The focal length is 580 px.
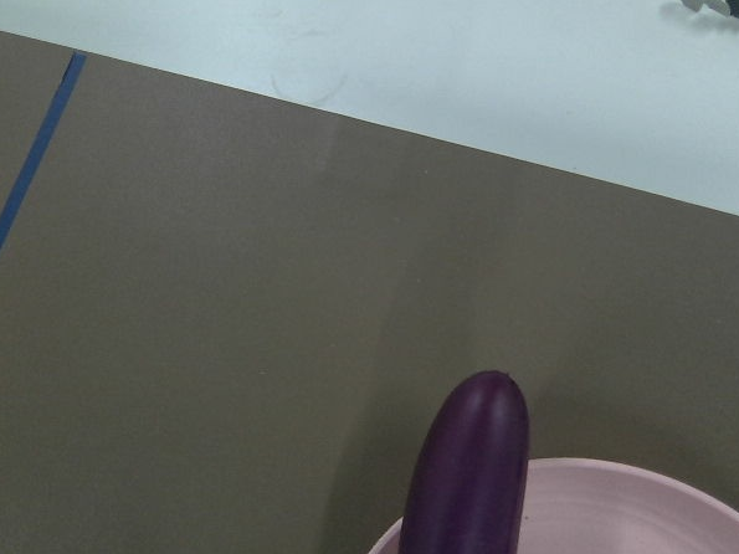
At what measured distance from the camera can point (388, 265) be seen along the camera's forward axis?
284 mm

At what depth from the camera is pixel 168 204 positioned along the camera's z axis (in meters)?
0.317

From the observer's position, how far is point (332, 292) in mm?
287

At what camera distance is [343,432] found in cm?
27.1

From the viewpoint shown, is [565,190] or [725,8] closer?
[565,190]

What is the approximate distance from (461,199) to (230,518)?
18.9 cm

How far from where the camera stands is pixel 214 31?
1.514 feet

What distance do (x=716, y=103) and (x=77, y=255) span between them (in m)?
0.399

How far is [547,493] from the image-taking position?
23.3 centimetres

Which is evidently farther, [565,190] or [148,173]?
[148,173]

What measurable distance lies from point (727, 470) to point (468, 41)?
1.034ft

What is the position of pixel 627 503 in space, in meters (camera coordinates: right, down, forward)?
(0.103, 0.090, 0.228)

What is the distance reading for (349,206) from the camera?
29.5 cm

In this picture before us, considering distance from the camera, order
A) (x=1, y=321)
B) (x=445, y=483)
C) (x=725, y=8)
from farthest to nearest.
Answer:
(x=725, y=8) > (x=1, y=321) > (x=445, y=483)

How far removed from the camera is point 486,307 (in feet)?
0.884

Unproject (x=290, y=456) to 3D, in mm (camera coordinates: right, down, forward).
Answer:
(-38, 85, 274)

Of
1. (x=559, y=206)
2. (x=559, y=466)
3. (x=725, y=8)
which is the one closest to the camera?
(x=559, y=466)

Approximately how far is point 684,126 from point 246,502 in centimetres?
34.4

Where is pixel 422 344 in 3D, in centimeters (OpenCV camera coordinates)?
(2.5, 3.2, 27.2)

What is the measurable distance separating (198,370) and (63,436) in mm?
80

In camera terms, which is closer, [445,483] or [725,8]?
[445,483]

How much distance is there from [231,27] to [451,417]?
1.258 feet

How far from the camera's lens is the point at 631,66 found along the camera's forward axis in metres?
0.383
